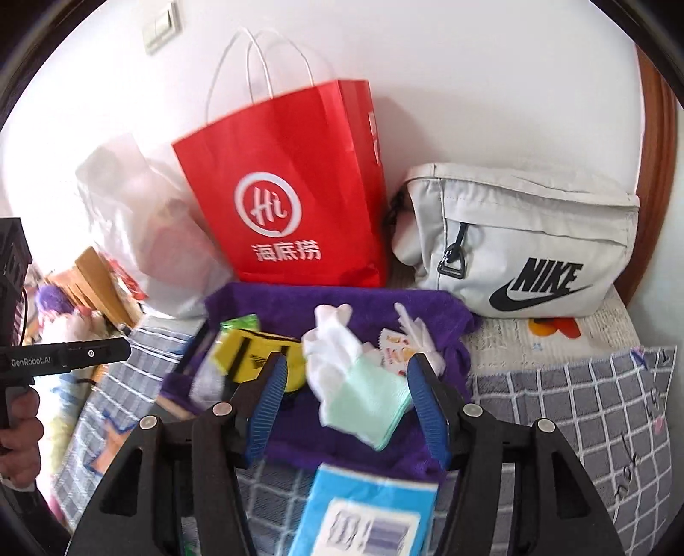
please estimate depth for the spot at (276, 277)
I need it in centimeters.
36.2 cm.

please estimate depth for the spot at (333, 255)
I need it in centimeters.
31.0 cm.

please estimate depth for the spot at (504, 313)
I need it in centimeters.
27.7 cm.

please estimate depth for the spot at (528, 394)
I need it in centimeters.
21.3 cm.

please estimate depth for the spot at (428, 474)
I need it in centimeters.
14.7 cm.

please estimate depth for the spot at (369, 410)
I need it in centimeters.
20.2 cm.

